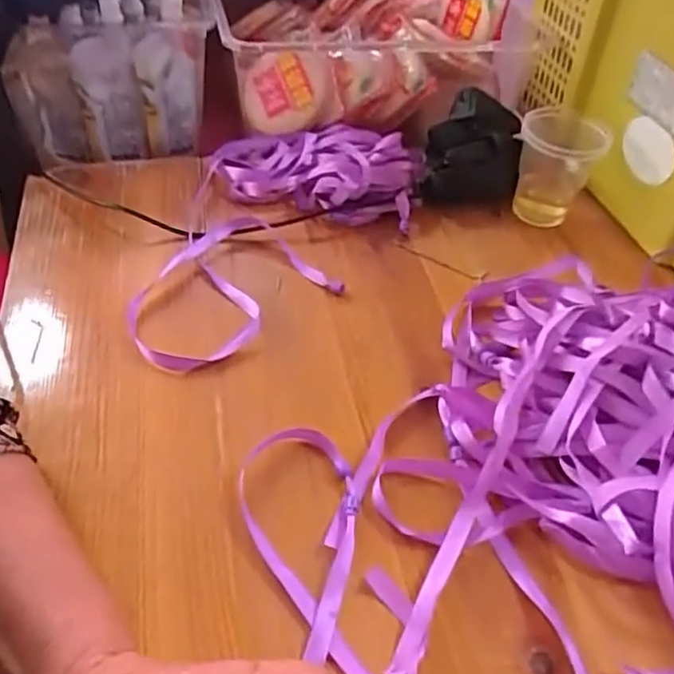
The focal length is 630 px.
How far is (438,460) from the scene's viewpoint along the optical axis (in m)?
0.35

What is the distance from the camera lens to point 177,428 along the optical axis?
371 millimetres

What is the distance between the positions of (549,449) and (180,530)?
205mm

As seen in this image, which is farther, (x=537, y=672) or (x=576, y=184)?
(x=576, y=184)

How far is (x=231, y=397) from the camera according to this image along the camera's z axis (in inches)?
15.03

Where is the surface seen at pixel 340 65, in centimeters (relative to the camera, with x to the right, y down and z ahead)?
(0.3, -25.2, 60.0)

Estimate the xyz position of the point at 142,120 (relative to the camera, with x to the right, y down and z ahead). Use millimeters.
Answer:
(-184, -204, 606)

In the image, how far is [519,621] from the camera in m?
0.30

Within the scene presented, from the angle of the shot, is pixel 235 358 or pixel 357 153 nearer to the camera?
pixel 235 358

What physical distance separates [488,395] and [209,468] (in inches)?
7.03

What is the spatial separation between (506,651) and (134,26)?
0.54 meters

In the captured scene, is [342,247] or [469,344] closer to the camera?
[469,344]

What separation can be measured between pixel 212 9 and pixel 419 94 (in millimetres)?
202

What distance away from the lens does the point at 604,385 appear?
36.0 centimetres

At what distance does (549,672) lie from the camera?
0.28 m

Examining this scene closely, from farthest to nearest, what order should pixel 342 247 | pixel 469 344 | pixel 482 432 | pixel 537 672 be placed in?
1. pixel 342 247
2. pixel 469 344
3. pixel 482 432
4. pixel 537 672

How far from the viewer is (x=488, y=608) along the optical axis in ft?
0.98

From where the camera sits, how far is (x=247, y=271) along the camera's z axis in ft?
1.57

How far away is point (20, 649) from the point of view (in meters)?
0.22

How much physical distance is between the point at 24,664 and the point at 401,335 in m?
0.29

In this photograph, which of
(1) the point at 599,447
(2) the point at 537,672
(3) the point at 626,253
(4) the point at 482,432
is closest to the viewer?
(2) the point at 537,672

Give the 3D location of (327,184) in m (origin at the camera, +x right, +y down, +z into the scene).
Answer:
(-0.008, -0.123, 0.520)
